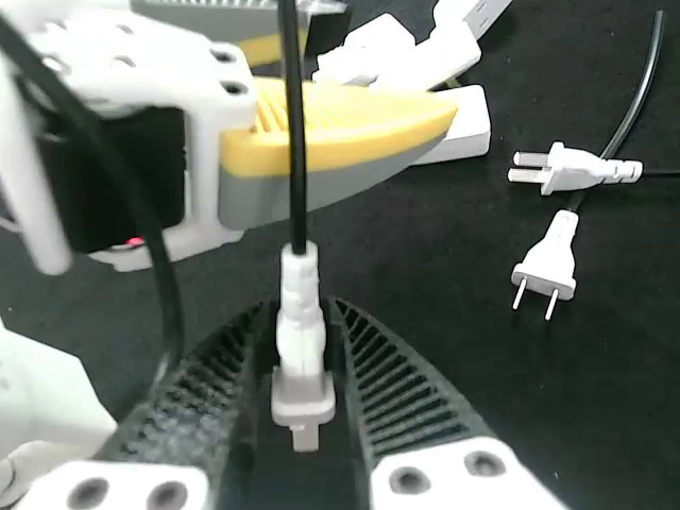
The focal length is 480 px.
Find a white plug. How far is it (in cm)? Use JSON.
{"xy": [565, 169], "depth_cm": 20.9}
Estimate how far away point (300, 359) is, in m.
0.114
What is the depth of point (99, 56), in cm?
8.1
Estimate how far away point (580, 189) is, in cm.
21.7
